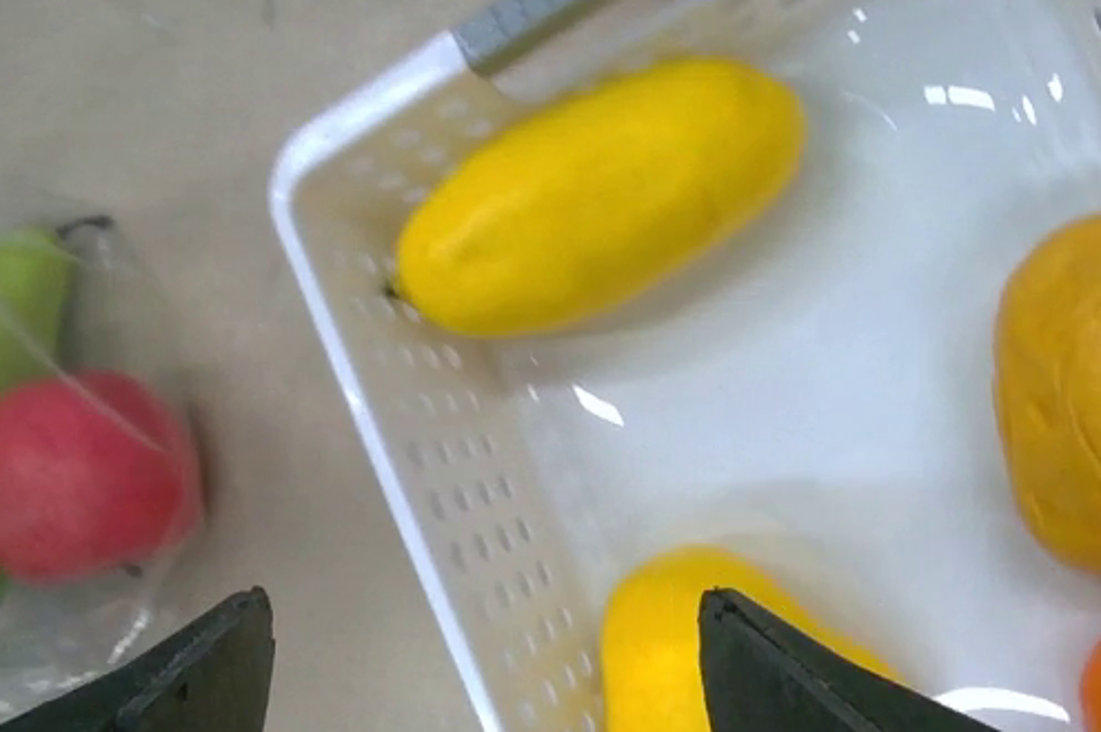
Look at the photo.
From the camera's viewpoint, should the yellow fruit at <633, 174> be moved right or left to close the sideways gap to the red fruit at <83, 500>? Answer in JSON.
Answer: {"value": "left"}
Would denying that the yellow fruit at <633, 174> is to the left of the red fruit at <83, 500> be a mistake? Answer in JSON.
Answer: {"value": "no"}
